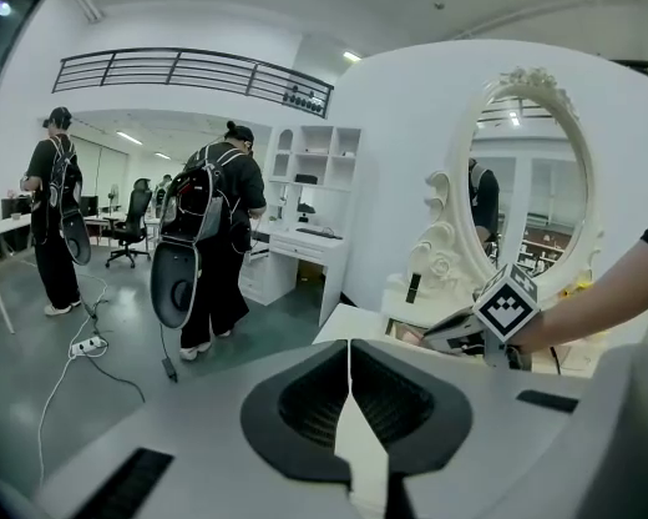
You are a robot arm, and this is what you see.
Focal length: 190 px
- the surface at (271, 104) distance from lens (m): 2.6
- the surface at (323, 127) distance from lens (m): 1.6
- the surface at (436, 337) distance from lens (m): 0.3
